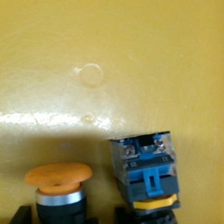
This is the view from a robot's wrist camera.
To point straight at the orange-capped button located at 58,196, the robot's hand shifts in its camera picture up.
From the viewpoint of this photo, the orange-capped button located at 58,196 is 13 cm away.
